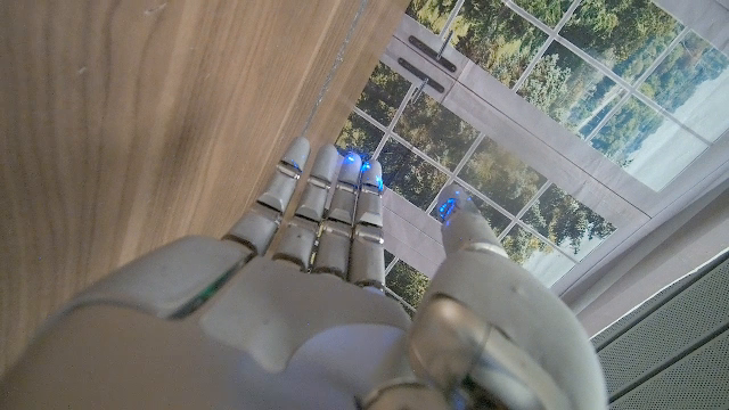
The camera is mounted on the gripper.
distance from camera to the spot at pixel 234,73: 201 millimeters
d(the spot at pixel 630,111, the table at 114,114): 808 millimeters
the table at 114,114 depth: 139 millimeters
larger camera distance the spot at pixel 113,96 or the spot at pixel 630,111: the spot at pixel 630,111
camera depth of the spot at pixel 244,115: 246 millimeters
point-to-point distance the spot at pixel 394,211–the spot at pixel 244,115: 502 millimeters
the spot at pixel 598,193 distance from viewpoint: 598 millimeters
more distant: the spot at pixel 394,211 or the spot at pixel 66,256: the spot at pixel 394,211
